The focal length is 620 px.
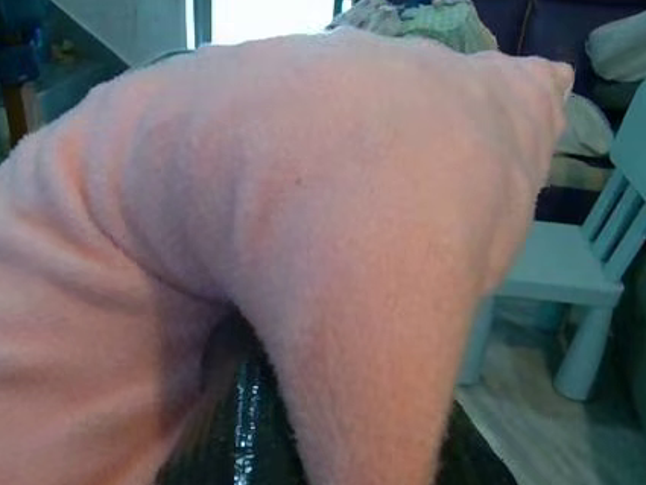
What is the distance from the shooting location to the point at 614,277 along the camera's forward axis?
127.7 centimetres

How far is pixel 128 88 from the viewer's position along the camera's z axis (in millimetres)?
121

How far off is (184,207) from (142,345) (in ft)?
0.087

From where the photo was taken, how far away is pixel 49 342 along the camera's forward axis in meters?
0.098

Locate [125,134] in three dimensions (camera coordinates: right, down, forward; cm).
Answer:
(-3.5, -1.9, 10.9)

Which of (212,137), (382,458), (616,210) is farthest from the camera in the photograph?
(616,210)

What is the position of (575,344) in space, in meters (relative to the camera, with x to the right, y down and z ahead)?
(0.525, 0.216, 1.343)

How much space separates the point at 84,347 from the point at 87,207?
24 millimetres

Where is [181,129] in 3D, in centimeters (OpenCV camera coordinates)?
(-2.2, -1.7, 9.6)

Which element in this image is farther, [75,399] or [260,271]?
[75,399]

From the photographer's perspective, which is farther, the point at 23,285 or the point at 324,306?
the point at 23,285

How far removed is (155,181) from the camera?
3.80 inches

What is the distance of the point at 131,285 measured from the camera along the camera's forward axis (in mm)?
101

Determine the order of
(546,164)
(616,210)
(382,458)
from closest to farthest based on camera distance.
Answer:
1. (382,458)
2. (546,164)
3. (616,210)

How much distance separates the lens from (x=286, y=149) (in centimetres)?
7.9

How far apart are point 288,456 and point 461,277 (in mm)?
27

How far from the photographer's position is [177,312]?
4.00 inches

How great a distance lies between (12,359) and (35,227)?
2.5 centimetres

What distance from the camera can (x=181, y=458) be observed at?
0.062 m

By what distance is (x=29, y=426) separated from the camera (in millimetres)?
93

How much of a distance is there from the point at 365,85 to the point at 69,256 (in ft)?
0.186

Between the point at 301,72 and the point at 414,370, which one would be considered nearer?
the point at 414,370

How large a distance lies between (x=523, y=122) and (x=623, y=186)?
133.6 cm
